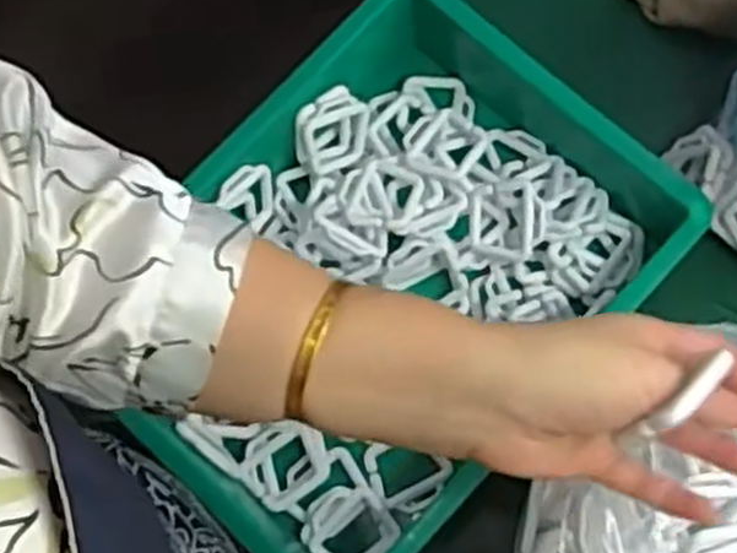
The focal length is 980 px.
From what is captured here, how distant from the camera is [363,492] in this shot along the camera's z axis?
2.073ft

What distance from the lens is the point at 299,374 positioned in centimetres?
38.0

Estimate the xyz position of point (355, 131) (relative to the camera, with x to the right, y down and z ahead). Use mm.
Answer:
(-9, -102, 698)

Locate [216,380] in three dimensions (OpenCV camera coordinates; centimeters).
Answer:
(-6.0, 4.1, 38.8)

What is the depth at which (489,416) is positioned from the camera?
37.7cm

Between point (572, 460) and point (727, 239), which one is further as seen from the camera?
point (727, 239)

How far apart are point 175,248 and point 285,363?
6.1 cm

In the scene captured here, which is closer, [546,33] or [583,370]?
[583,370]

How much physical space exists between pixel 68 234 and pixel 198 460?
279 millimetres

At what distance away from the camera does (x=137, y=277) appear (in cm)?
36.9

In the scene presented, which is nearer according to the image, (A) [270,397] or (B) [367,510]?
(A) [270,397]

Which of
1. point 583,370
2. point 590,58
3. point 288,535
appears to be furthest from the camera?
point 590,58

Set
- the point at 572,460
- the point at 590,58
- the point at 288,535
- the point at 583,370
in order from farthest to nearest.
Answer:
the point at 590,58
the point at 288,535
the point at 572,460
the point at 583,370

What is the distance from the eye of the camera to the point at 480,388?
37.6 cm

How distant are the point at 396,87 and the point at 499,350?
377 millimetres

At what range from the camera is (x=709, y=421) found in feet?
1.318

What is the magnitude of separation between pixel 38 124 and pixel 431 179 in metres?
0.329

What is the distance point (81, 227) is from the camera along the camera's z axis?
372mm

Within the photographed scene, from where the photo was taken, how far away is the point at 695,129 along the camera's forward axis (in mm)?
668

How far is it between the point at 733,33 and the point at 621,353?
432 millimetres

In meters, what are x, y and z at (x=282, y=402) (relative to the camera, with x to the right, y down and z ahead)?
(-0.034, 0.050, 0.390)

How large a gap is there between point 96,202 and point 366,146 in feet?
1.135

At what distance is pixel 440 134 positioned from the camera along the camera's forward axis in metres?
0.681
